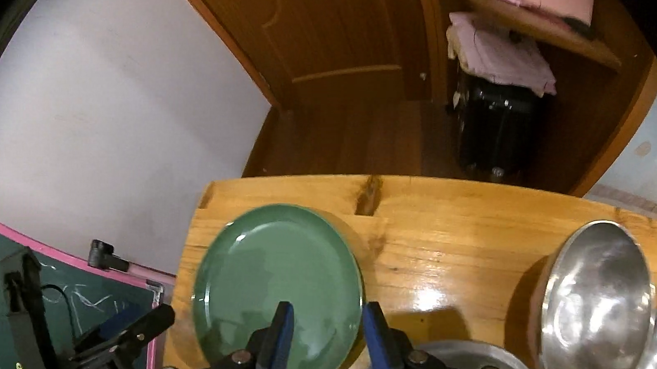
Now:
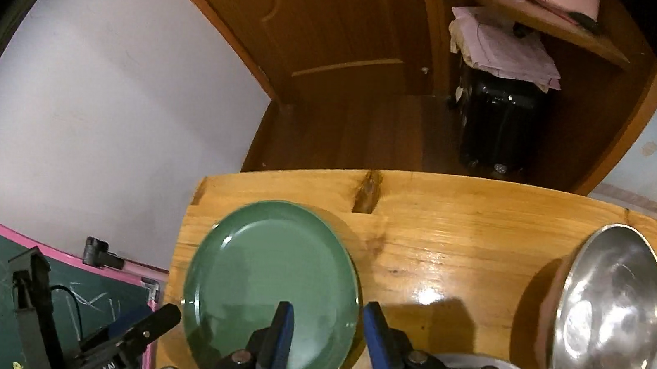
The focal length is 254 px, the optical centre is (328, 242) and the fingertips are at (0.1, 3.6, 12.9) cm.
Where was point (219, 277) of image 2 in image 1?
[228, 278]
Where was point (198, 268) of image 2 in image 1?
[207, 269]
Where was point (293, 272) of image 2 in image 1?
[299, 272]
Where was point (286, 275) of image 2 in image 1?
[291, 275]
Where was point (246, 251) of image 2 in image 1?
[253, 252]
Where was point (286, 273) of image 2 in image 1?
[292, 273]
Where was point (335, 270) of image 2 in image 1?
[339, 271]
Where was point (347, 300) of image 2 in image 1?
[350, 300]
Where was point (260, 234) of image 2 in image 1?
[266, 236]
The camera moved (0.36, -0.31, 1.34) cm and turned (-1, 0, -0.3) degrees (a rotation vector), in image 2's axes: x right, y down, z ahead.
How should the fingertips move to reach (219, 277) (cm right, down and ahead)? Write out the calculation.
In image 1: (228, 278)
Lens distortion: small
With the camera's turn undone = (228, 278) rotated by (1, 0, 0.3) degrees = (228, 273)
Shift in x = 228 − 219 = 9 px, too small to triangulate
Depth by eye ≈ 23.0 cm
Right of the camera ≈ -10.6 cm
Down from the camera ≈ 3.4 cm
Offset = (right, down, depth) − fingertips = (-10.6, 3.4, 23.0) − (0.1, 3.6, 12.9) = (-10.7, -0.2, 10.1) cm
Between the fingers? no
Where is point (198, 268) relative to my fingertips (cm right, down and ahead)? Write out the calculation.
In image 1: (207, 269)
Lens distortion: too large to triangulate
Depth by eye ≈ 23.2 cm
Right of the camera ≈ -13.2 cm
Down from the camera ≈ 2.6 cm
Offset = (right, down, depth) − fingertips = (-13.2, 2.6, 23.2) − (0.1, 3.6, 12.9) = (-13.3, -1.0, 10.3) cm
Between the fingers? no
